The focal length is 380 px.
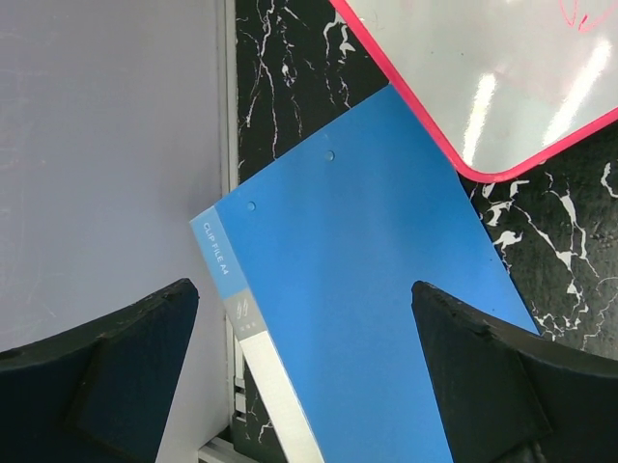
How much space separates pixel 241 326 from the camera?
353mm

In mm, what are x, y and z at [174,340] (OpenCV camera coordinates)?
(-45, 35, 124)

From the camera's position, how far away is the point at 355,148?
28.4 centimetres

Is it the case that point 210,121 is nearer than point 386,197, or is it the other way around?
point 386,197

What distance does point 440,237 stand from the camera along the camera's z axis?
0.867 ft

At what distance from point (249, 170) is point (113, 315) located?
0.852 ft

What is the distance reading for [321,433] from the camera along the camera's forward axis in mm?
324

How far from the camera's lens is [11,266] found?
0.261 metres

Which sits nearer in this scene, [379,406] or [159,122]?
[379,406]

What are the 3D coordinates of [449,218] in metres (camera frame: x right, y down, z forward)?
(0.096, -0.011, 0.260)

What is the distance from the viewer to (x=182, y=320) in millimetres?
130

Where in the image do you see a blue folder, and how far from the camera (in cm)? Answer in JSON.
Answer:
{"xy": [367, 289], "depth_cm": 29.3}

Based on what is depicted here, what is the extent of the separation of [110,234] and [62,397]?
28.0 cm

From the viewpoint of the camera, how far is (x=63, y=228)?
0.946ft

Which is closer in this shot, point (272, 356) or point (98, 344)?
point (98, 344)

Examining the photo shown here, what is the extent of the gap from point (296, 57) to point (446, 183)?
164mm

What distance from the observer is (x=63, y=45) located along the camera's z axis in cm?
27.7

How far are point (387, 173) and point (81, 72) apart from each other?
0.816 feet
